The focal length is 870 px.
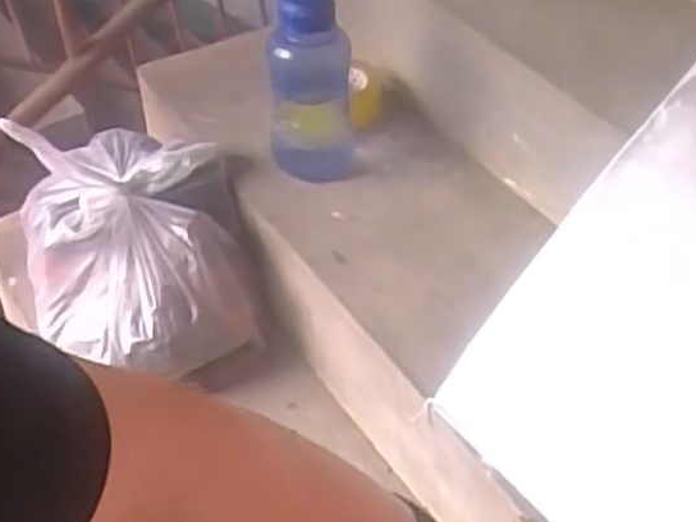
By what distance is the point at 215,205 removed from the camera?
1.132 m

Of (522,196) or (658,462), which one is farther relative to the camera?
(522,196)

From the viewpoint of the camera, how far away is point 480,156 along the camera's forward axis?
1.168 metres

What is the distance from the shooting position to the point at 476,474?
866 mm

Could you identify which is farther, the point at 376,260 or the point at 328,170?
the point at 328,170

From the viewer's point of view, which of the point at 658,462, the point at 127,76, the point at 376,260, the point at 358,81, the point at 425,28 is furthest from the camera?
the point at 127,76

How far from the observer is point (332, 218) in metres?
1.113

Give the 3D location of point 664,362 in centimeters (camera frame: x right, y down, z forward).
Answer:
(27.6, 8.9, 74.3)

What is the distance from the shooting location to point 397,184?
116.5 cm

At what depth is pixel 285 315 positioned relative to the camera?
1171mm

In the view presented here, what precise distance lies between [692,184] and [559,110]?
304mm

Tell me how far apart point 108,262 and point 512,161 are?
1.710 ft

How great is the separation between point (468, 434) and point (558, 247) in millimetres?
203

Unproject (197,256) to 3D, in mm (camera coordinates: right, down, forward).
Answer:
(-182, -6, 1068)

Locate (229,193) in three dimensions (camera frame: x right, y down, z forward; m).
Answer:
(-0.150, -0.086, 1.119)

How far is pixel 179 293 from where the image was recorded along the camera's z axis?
3.477 feet

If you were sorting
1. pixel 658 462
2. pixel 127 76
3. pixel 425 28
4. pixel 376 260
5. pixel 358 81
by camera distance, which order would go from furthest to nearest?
pixel 127 76 → pixel 358 81 → pixel 425 28 → pixel 376 260 → pixel 658 462

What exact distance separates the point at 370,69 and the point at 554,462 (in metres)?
0.685

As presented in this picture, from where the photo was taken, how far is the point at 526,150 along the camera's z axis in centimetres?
110.8

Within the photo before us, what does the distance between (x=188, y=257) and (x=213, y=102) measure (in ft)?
1.004

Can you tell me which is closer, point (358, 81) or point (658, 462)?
point (658, 462)

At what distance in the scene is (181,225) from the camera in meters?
1.077

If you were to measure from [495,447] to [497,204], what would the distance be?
15.38 inches
